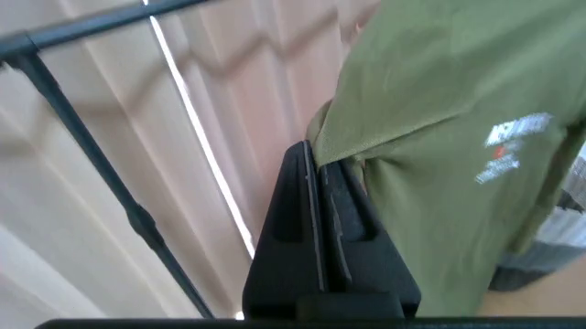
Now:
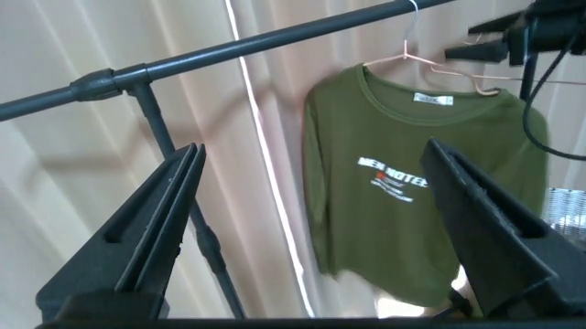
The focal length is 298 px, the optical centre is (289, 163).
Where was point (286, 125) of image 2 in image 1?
[214, 95]
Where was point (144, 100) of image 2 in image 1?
[33, 73]
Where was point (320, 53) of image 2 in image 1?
[241, 17]
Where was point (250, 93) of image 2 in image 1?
[171, 63]
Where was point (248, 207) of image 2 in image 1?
[186, 182]
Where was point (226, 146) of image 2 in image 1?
[153, 121]
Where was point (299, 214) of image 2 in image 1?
[241, 183]
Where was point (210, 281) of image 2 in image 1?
[156, 258]
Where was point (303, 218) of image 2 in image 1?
[245, 187]
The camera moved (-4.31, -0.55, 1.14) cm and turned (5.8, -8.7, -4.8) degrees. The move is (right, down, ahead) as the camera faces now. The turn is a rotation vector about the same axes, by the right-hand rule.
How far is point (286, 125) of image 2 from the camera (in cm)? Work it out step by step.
Match in image 1: (214, 95)
Lens distortion: small
Corrected for the turn = (214, 95) rotated by (-5.8, 8.7, 4.8) degrees = (266, 124)
Disparity in x = 266 - 286 = -20 px
Pixels from centre = 266 - 289 = -23 px
Depth = (focal length * move right - pixels from centre * move ahead) / disparity = (298 * (-4.31) - (-23) * 1.14) / (-20) = (-1284.38 - (-26.22)) / (-20) = -1258.16 / (-20) = 62.9 cm
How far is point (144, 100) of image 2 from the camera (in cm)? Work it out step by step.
Match in image 1: (33, 73)
Lens distortion: small
Corrected for the turn = (33, 73) rotated by (-5.8, 8.7, 4.8) degrees = (114, 96)
Disparity in x = 114 - 144 = -30 px
Pixels from centre = 114 - 289 = -175 px
Depth = (focal length * move right - pixels from centre * move ahead) / disparity = (298 * (-4.31) - (-175) * 1.14) / (-30) = (-1284.38 - (-199.5)) / (-30) = -1084.88 / (-30) = 36.2 cm
